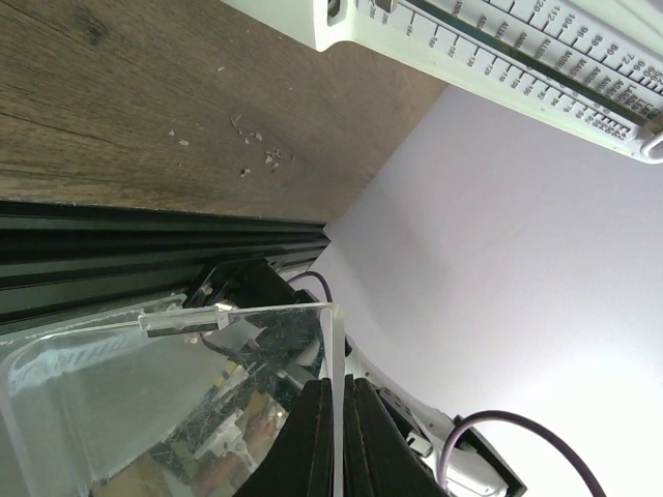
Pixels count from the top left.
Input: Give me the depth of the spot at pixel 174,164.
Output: About 0.26 meters.
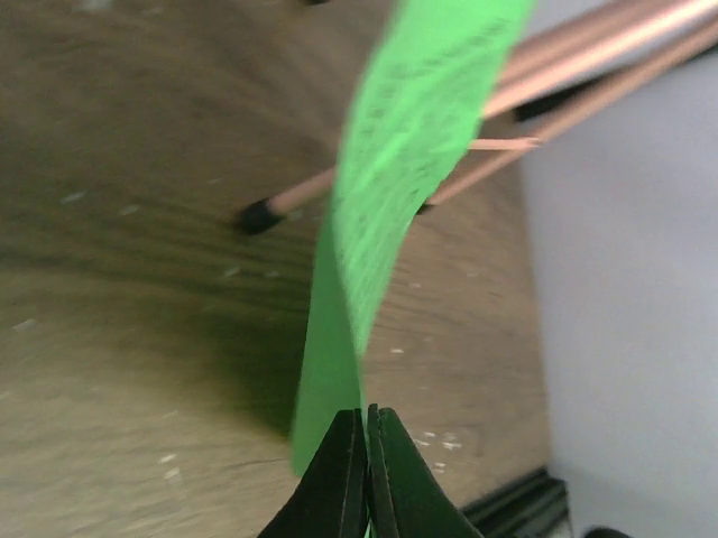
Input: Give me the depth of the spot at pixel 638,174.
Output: About 0.79 meters.
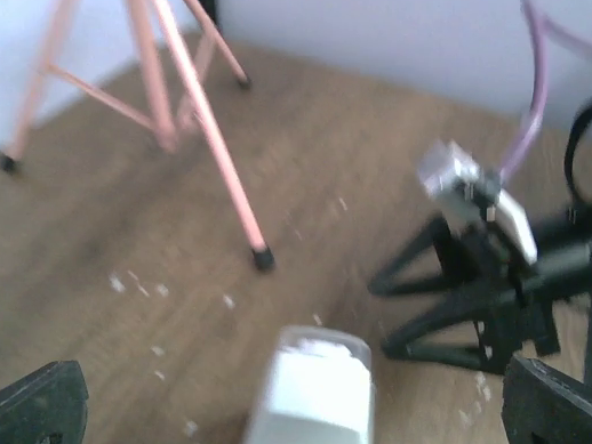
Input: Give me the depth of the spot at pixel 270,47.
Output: About 0.84 meters.
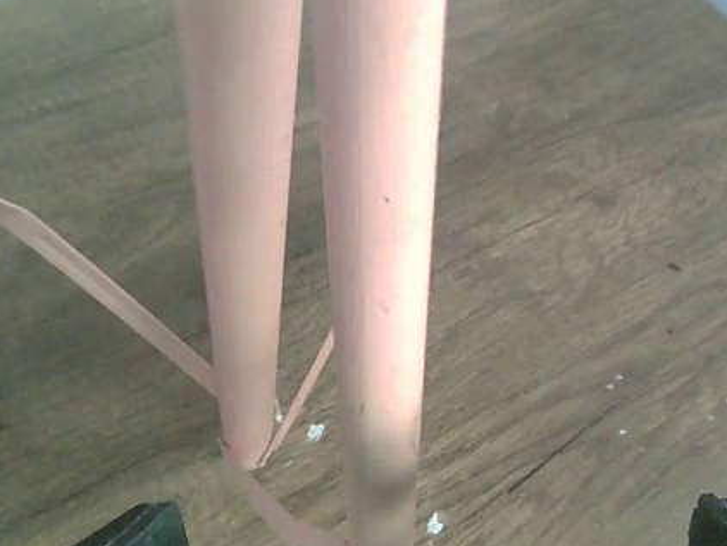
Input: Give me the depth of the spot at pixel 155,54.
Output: About 0.42 meters.
